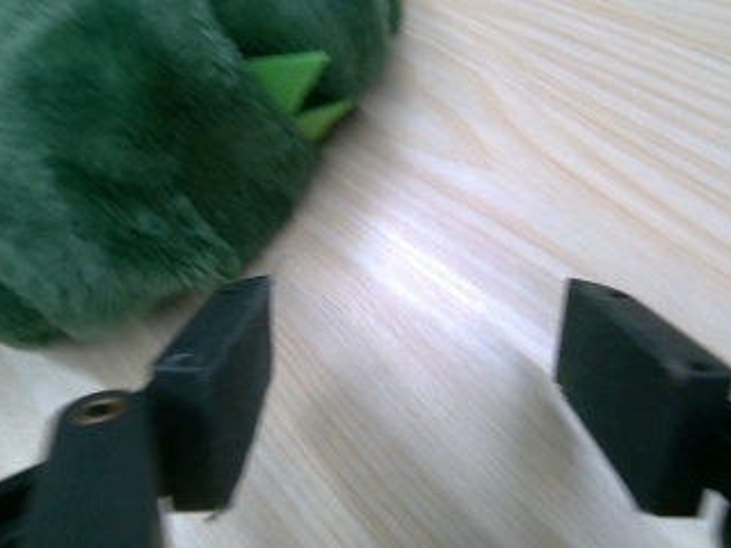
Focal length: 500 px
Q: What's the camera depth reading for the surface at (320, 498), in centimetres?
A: 10.8 cm
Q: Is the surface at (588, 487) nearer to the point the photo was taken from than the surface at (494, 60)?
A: yes
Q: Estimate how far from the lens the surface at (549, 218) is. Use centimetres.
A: 13.7 cm
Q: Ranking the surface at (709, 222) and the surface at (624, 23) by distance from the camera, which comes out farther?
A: the surface at (624, 23)
